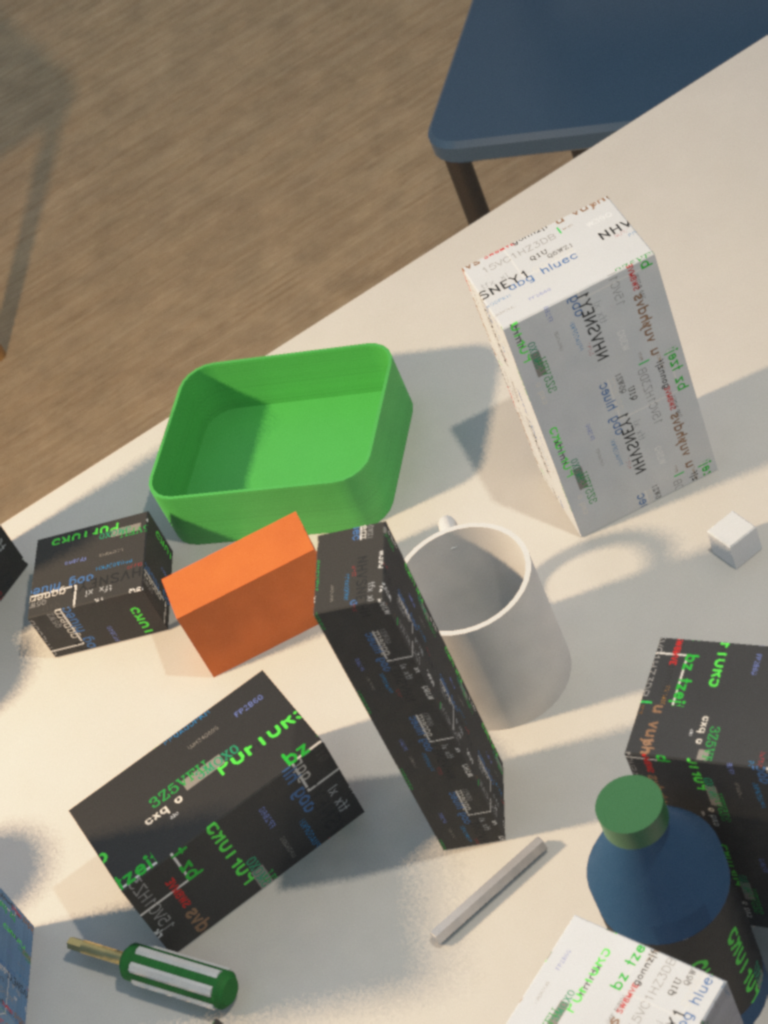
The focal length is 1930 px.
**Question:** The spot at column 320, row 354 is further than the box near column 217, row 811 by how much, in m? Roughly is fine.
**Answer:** 0.3

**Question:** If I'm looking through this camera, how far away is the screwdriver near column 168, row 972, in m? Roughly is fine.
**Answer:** 1.0

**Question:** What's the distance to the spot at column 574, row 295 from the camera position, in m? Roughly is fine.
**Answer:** 1.1

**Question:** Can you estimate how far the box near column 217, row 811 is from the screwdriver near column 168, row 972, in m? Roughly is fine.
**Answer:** 0.1

